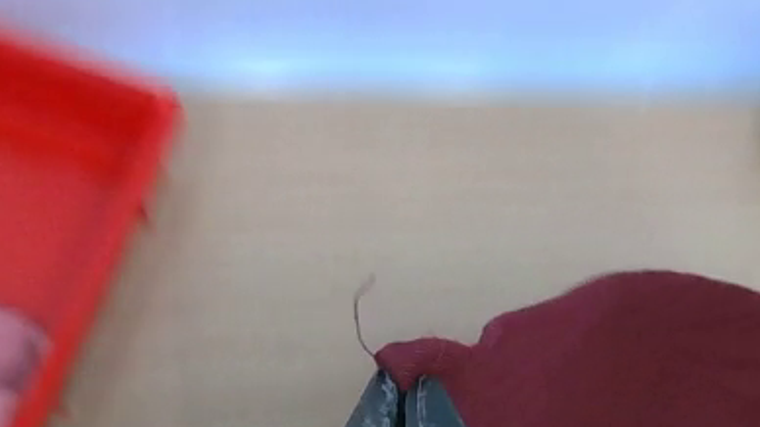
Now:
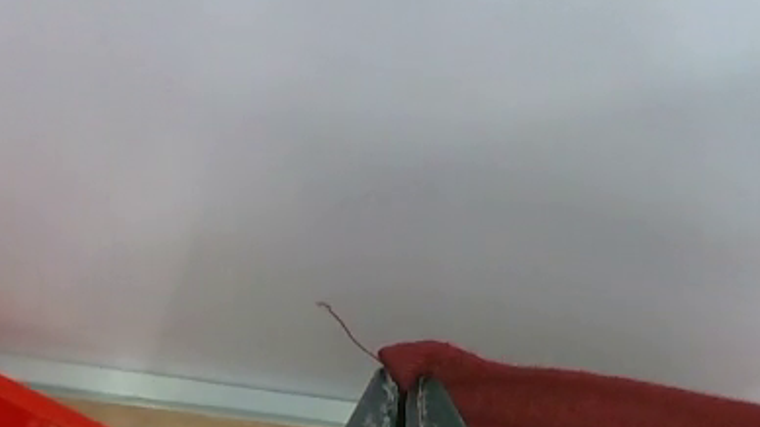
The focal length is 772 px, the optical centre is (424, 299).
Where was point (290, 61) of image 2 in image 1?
out of view
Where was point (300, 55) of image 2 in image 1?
out of view
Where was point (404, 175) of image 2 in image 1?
out of view
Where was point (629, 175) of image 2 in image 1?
out of view
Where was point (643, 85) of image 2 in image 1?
out of view
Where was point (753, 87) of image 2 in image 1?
out of view
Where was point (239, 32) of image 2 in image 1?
out of view
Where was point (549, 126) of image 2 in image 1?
out of view
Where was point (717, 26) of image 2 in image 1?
out of view
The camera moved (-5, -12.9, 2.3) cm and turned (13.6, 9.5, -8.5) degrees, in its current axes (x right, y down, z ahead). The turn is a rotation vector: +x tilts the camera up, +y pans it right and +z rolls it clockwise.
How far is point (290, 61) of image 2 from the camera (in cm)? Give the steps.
In image 1: out of view, so can't triangulate
Depth by eye ≈ 38.2 cm
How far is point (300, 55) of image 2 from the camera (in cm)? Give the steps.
In image 1: out of view, so can't triangulate
Depth by eye ≈ 38.1 cm
